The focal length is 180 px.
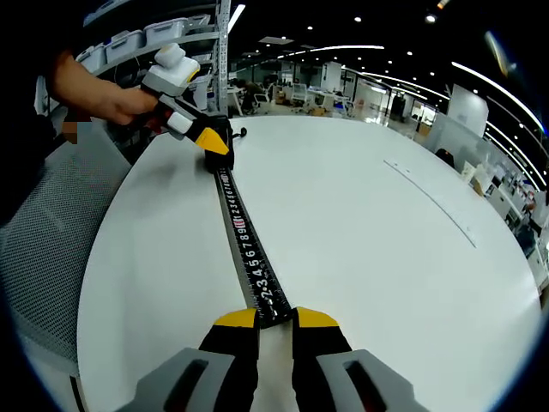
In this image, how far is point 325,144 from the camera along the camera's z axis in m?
0.390

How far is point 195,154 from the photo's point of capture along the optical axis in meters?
0.317

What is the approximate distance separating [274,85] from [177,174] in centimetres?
521.2

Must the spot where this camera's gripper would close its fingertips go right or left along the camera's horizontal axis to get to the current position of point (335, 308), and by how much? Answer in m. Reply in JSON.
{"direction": "right", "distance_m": 0.042}

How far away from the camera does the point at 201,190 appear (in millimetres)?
227

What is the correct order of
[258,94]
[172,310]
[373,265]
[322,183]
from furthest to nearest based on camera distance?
1. [258,94]
2. [322,183]
3. [373,265]
4. [172,310]

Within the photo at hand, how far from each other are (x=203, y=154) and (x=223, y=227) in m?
0.211

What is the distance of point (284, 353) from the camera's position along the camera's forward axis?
9.9 cm

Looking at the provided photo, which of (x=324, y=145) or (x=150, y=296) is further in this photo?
(x=324, y=145)

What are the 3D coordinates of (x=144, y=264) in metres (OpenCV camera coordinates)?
(-0.128, 0.044, 0.138)

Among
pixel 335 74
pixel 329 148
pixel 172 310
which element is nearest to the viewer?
pixel 172 310

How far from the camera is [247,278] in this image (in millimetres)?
132

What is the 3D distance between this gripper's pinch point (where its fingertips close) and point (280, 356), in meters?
0.042

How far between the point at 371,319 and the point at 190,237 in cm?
18.4

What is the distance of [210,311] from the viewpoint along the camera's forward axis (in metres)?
0.118

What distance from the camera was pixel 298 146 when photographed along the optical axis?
1.189 feet

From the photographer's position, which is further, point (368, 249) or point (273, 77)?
point (273, 77)

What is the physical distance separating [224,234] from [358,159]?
32.0 cm

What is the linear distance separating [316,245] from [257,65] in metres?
5.714

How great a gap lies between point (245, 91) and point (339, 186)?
3937mm

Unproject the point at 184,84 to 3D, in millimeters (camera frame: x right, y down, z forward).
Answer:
(-136, -198, 188)

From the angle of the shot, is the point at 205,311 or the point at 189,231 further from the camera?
the point at 189,231

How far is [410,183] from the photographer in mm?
302

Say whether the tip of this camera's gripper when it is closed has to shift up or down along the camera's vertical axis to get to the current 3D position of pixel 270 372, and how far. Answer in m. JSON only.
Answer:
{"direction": "down", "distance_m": 0.040}

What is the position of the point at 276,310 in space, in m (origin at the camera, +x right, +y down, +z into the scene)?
(0.000, 0.060, 0.109)

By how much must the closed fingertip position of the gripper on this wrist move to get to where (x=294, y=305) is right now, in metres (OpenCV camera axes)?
(0.009, 0.005, 0.002)

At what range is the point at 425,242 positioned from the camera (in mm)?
182
